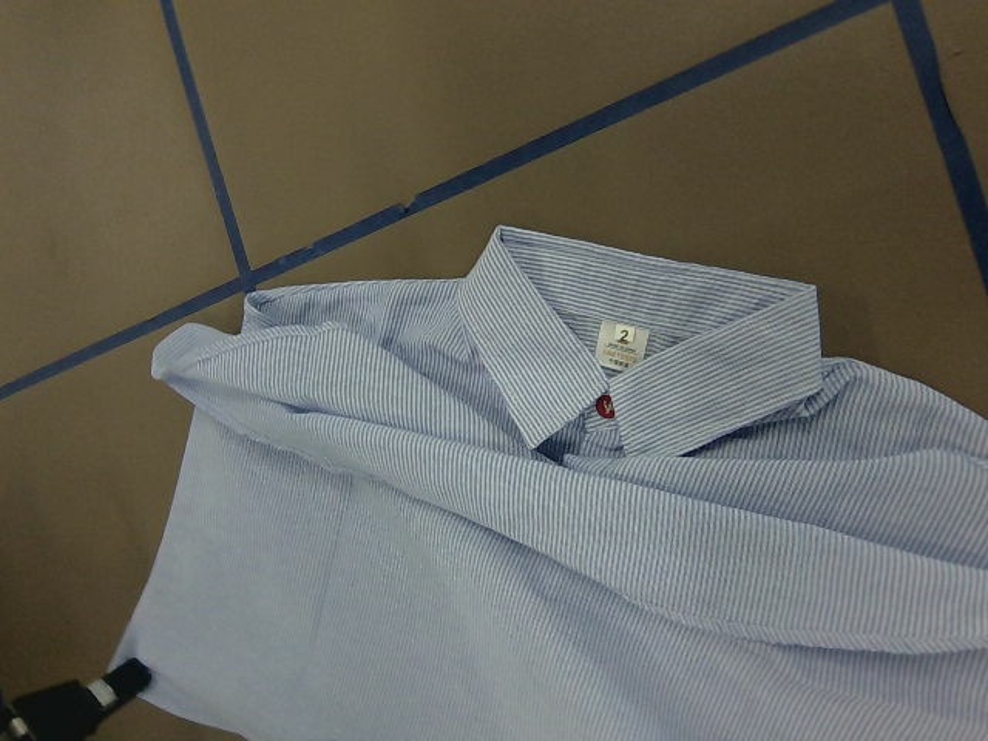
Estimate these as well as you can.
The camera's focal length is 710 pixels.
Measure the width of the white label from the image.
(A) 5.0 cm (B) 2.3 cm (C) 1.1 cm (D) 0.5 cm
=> B
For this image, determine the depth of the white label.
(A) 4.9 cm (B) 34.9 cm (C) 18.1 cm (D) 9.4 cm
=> B
